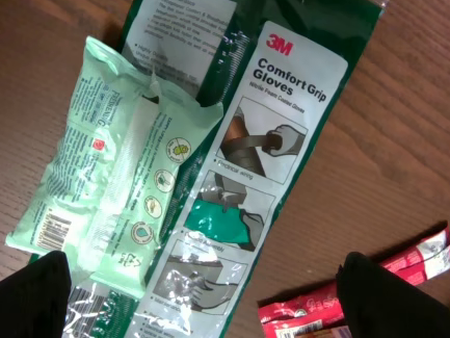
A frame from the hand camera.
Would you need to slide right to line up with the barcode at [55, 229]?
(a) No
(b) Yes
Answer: a
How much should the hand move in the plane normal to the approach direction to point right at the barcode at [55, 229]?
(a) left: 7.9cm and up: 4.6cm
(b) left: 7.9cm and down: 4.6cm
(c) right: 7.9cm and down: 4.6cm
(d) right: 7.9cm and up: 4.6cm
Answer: b
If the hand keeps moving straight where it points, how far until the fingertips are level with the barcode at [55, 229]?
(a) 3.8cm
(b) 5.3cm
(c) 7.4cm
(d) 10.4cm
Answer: c
